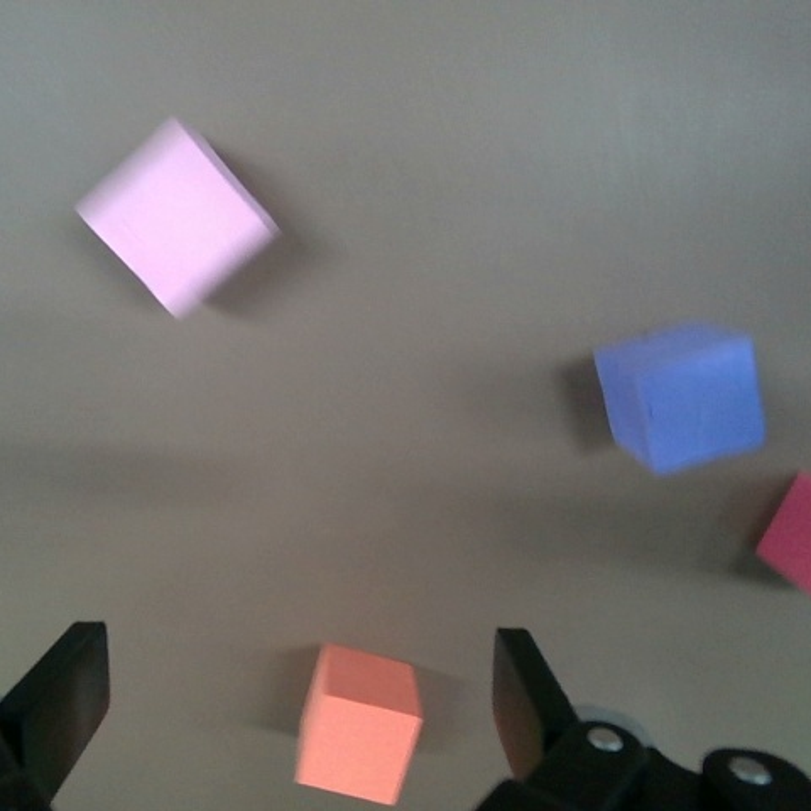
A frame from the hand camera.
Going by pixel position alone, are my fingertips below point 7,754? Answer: no
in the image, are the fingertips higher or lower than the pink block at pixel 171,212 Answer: lower
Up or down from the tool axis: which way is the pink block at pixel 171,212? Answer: up
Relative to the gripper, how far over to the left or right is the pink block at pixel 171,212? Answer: left 69mm
